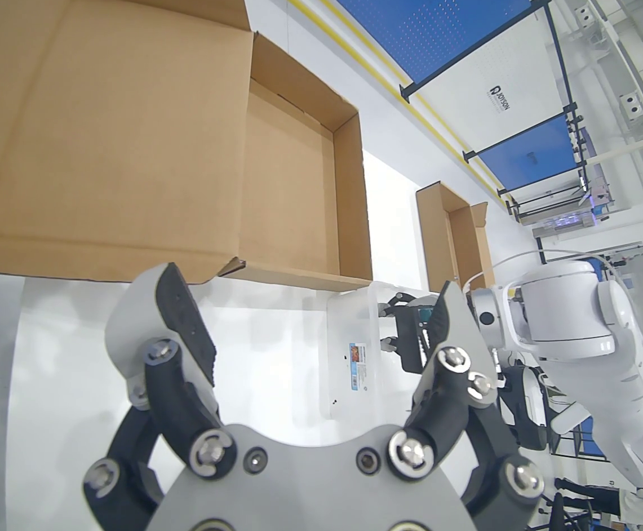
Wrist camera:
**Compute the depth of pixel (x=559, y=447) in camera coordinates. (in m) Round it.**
3.48

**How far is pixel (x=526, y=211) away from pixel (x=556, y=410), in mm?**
4174

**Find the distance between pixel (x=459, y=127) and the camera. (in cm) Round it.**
357

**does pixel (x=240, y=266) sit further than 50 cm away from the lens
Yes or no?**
No.

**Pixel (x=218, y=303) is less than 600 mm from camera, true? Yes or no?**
Yes.

